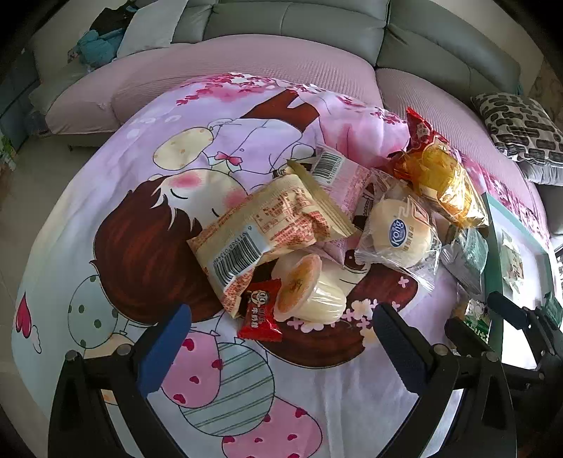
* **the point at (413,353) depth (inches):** 2.5
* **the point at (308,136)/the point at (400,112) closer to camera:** point at (308,136)
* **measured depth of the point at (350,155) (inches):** 8.5
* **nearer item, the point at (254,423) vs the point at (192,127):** point at (254,423)
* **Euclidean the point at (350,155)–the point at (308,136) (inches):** 2.0
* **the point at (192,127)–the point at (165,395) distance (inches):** 10.2
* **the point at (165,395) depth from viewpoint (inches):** 4.2
